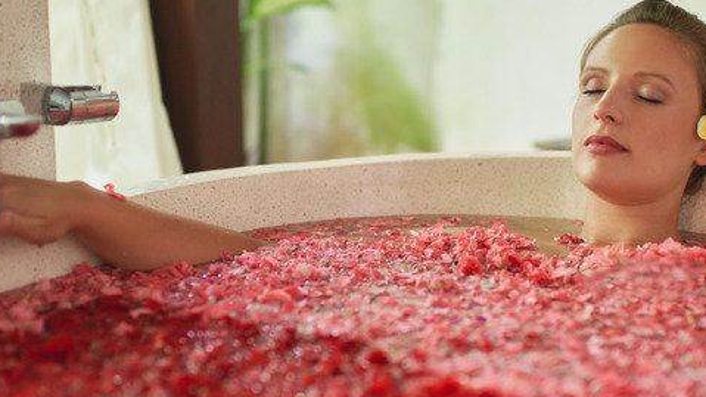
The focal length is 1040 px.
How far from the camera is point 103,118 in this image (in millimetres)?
1440

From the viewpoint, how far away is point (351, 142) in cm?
384

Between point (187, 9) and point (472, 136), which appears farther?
point (472, 136)

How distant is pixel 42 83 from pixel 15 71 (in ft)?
0.13

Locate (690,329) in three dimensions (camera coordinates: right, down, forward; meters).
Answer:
(0.39, 0.15, 1.18)

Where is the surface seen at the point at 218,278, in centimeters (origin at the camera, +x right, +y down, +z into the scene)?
(-18, 11, 141)

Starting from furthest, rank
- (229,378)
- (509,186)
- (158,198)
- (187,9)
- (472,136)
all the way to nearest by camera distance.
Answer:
1. (472,136)
2. (187,9)
3. (509,186)
4. (158,198)
5. (229,378)

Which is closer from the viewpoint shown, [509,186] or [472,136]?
[509,186]

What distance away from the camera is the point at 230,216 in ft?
5.61

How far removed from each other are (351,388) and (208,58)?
6.73 feet

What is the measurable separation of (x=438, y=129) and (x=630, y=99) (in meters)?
2.10

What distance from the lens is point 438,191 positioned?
1892mm

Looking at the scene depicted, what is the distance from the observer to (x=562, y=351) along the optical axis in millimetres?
1115

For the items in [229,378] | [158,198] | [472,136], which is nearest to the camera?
[229,378]

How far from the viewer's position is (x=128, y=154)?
2.90m

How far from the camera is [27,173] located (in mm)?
1426

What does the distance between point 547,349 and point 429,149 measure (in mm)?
2629

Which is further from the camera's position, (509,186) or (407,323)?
(509,186)

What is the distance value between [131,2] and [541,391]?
7.04ft

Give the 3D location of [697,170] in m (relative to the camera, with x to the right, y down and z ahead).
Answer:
(0.58, -0.05, 1.74)

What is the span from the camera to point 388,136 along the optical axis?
3.79 meters

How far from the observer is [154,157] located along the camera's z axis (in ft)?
9.44

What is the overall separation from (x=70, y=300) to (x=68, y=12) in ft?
5.46
